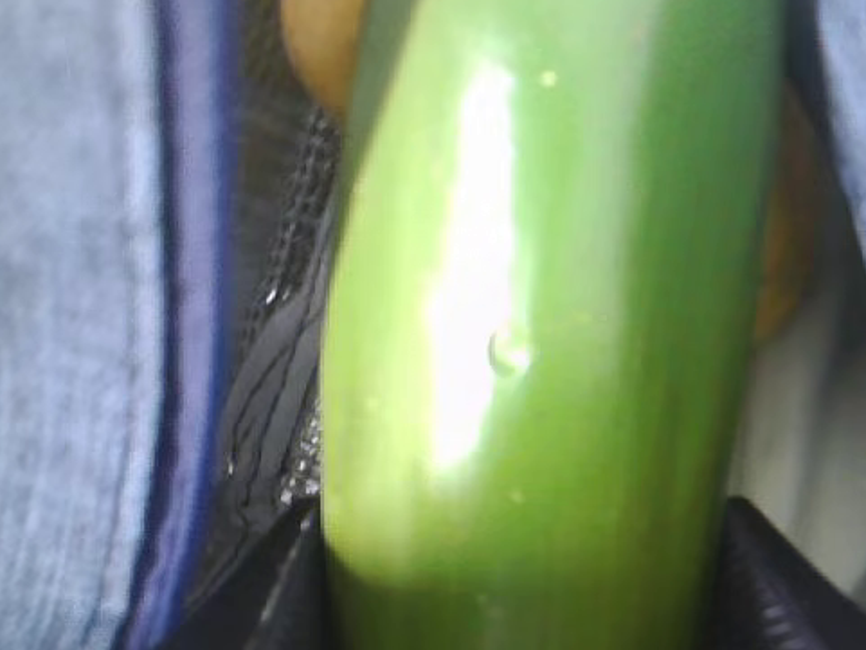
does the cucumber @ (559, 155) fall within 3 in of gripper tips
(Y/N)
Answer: Y
